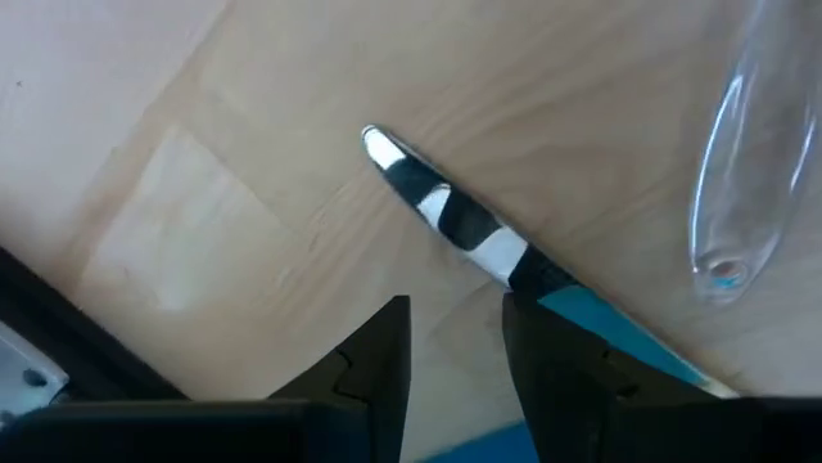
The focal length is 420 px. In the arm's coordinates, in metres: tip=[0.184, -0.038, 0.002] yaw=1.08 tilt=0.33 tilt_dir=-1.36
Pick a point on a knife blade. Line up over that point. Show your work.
Knife blade: at (442, 211)
Spot straight below the gripper: (465, 262)
Error right in the image ~ -0.006 m
Error up in the image ~ 0.018 m
Image right, in the arm's axes = (cos(yaw), sin(yaw)) = (cos(1.08), sin(1.08)) = (0.471, 0.882)
Image up, in the arm's axes = (-sin(yaw), cos(yaw)) = (-0.882, 0.471)
Move = error right * image right + error up * image up = -0.006 * (0.471, 0.882) + 0.018 * (-0.882, 0.471) = (-0.019, 0.003) m
Goal = tip + move = (0.184, -0.038) + (-0.019, 0.003) = (0.165, -0.035) m
Distance to move = sqrt((-0.019)**2 + 0.003**2) = 0.019 m
Lined up before moving (within 0.02 m)? 0.019 < 0.02, so yes
